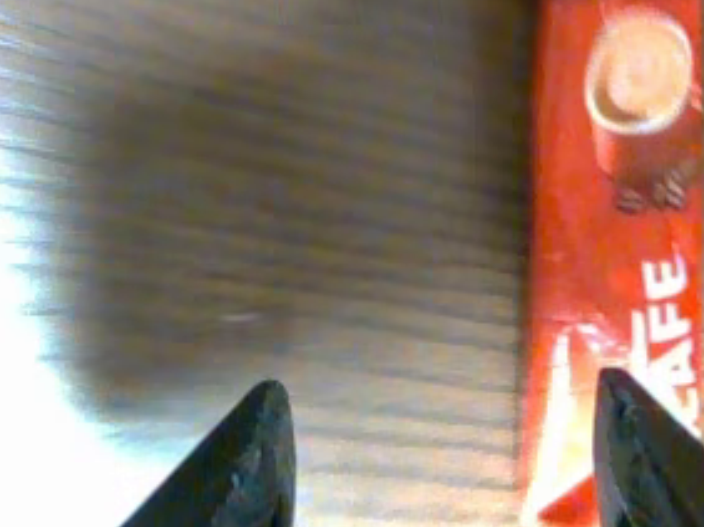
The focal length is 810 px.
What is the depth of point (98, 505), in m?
0.106
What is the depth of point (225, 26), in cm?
10.3
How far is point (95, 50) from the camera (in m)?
0.098
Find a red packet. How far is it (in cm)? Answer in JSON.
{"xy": [618, 108], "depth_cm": 10.3}
